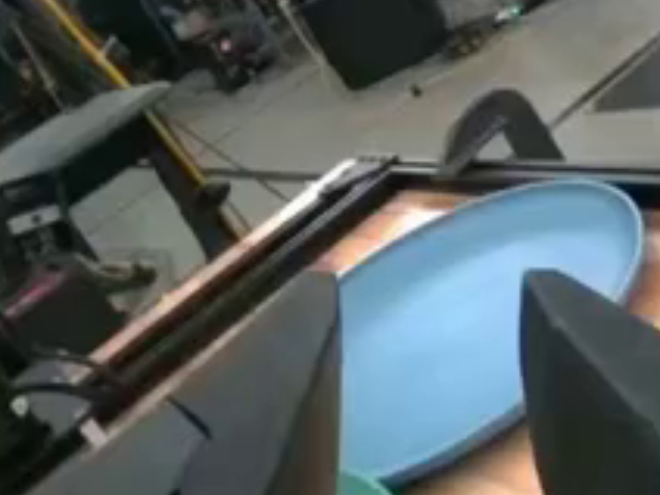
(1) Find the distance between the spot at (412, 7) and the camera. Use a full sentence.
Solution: The spot at (412, 7) has a depth from the camera of 4.412 m.
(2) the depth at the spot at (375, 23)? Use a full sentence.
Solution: The spot at (375, 23) has a depth from the camera of 4.484 m.
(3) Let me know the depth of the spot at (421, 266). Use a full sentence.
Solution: The spot at (421, 266) appears at a camera distance of 0.665 m.
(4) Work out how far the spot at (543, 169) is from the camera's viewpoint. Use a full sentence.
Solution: The camera is separated from the spot at (543, 169) by 0.685 m.
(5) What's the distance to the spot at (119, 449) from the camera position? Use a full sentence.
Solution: The photo places the spot at (119, 449) at a depth of 0.068 m.
